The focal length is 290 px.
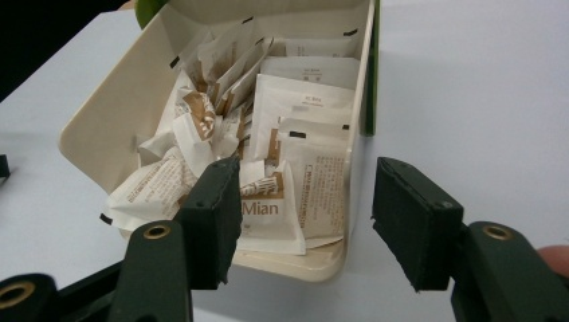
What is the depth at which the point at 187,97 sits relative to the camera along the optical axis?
17.2 centimetres

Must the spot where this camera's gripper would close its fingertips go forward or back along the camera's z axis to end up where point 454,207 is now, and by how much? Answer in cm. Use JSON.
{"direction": "back", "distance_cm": 4.5}

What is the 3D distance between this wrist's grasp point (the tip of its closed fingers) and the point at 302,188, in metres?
0.047

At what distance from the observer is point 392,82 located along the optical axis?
0.265 meters

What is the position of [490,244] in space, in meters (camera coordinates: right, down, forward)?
(0.044, 0.018, 0.062)

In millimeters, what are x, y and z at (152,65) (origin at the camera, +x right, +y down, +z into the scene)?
(-82, -60, 181)

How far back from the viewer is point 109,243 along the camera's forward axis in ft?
0.762

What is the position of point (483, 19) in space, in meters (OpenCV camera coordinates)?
(0.199, -0.141, 0.289)

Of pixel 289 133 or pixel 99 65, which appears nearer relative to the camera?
pixel 289 133

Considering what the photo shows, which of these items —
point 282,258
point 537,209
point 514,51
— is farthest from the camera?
point 514,51

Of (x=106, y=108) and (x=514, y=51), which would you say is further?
(x=514, y=51)

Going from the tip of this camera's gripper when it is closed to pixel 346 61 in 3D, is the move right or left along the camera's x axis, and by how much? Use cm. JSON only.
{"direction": "right", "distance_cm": 3.2}

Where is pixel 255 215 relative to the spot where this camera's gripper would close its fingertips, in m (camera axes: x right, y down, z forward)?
(-0.023, 0.020, 0.032)

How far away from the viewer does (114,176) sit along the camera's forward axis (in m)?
0.164

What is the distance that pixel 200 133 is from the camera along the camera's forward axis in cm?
15.6

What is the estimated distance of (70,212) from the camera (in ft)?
0.859

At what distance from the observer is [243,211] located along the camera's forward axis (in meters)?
0.144

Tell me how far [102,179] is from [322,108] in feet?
0.423

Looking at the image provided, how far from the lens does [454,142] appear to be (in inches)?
8.44

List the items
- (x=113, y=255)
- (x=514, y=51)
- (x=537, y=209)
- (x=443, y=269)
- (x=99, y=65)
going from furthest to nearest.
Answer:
(x=99, y=65)
(x=514, y=51)
(x=113, y=255)
(x=537, y=209)
(x=443, y=269)

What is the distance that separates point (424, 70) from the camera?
265 mm

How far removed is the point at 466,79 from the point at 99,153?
0.278 meters

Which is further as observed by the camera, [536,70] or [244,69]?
[536,70]

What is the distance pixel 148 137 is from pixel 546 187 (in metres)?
0.251

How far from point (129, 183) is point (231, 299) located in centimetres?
9.5

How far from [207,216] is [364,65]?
0.083 m

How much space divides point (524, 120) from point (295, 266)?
205 millimetres
